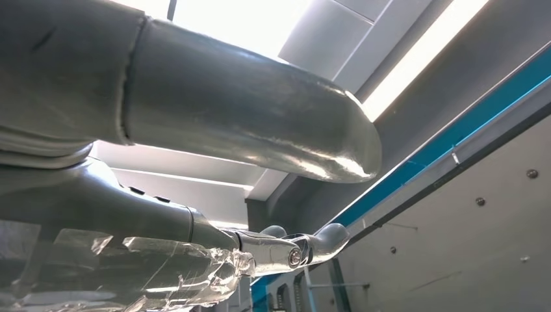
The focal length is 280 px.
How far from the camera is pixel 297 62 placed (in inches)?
81.58

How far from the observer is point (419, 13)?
183.9cm

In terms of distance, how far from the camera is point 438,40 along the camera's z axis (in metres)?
1.357
